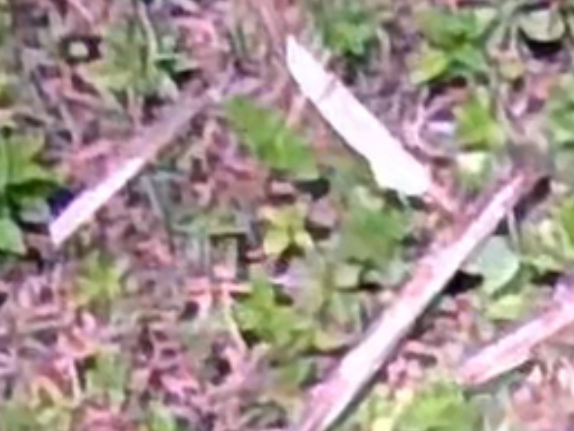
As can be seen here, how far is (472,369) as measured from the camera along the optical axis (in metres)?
0.724

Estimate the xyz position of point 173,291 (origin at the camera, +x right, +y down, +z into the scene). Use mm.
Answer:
(-49, 33, 758)

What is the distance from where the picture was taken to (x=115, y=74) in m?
0.778

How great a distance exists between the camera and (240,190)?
2.495 ft

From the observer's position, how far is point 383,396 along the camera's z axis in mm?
750

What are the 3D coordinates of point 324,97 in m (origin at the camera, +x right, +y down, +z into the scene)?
(0.016, -0.051, 0.743)

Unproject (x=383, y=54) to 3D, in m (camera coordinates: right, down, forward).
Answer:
(0.043, -0.073, 0.786)

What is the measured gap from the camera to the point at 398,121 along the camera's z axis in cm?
77.7

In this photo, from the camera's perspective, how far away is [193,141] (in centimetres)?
76.4

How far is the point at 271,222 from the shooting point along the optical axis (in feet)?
2.456

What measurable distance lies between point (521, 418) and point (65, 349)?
0.199 metres

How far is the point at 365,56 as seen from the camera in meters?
0.761

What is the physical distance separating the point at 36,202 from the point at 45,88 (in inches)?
2.19

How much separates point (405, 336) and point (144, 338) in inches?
4.54

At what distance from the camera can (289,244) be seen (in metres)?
0.741

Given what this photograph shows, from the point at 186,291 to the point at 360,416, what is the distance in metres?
0.092

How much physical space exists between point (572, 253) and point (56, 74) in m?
0.245

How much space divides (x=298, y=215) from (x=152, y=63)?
98mm
